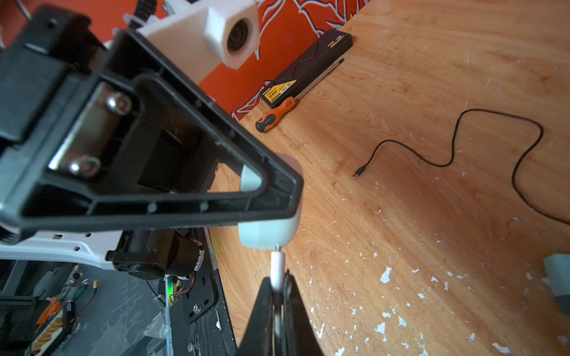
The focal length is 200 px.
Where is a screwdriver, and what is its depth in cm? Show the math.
Location: (270, 119)
Endpoints: (257, 130), (343, 58)
Size in pixels = √((343 - 257)² + (130 - 58)²) = 112 px
Actual size ≈ 26.7 cm
Distance from the camera = focal length × actual size / size in pixels = 200 × 26.7 / 112 = 47.7 cm
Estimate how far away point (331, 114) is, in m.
0.423
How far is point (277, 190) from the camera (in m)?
0.079
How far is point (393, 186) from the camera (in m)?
0.296
